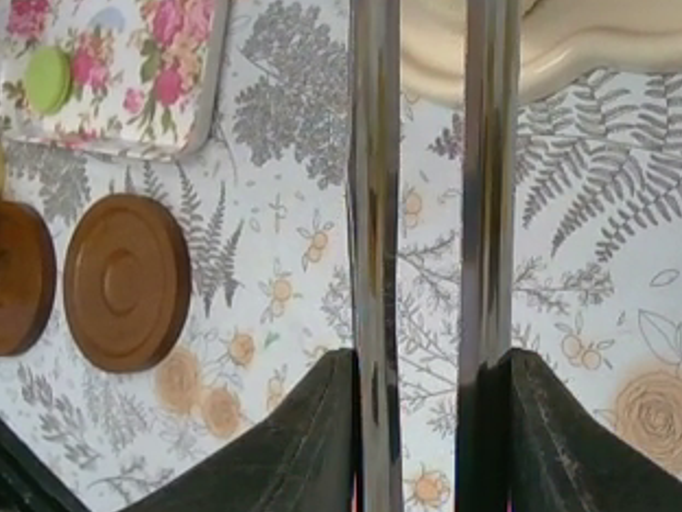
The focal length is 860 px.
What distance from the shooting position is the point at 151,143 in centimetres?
53.8

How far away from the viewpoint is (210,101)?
0.50 metres

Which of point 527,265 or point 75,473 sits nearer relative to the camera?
point 527,265

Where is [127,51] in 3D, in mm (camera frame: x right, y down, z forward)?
(-132, -128, 556)

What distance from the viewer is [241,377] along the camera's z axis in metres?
0.48

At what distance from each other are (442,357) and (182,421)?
0.19m

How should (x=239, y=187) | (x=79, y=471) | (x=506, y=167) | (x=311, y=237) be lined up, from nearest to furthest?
1. (x=506, y=167)
2. (x=311, y=237)
3. (x=239, y=187)
4. (x=79, y=471)

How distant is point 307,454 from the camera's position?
97mm

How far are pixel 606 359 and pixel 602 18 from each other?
0.461ft

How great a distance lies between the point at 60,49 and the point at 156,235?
0.17 metres

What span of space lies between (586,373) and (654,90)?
11.9cm

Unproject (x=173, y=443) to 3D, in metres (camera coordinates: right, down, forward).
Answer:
(-0.097, 0.110, 0.517)

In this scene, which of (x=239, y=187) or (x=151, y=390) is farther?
(x=151, y=390)

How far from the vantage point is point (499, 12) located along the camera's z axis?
0.438ft

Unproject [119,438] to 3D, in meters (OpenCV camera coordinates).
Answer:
(-0.136, 0.113, 0.551)

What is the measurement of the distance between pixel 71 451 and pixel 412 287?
0.29 m

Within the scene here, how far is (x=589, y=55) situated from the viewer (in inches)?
13.55

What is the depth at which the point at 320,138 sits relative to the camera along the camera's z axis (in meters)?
0.45

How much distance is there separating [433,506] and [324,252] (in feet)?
0.45

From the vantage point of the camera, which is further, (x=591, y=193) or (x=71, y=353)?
(x=71, y=353)

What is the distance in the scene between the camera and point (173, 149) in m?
0.52

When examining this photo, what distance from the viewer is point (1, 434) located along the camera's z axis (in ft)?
2.10

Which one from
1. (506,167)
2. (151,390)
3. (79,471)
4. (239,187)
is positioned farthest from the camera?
(79,471)
